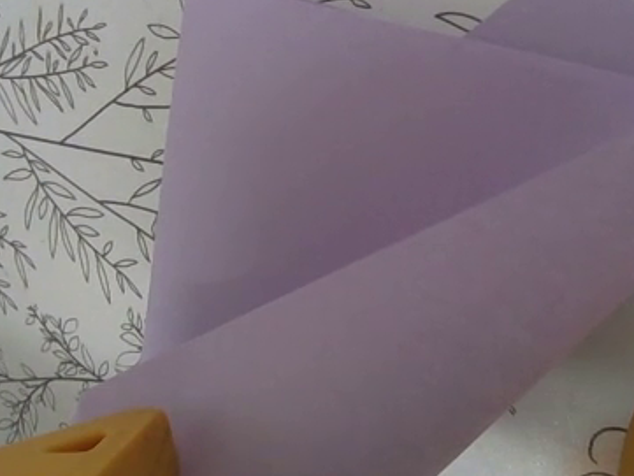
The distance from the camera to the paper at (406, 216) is 10 centimeters.
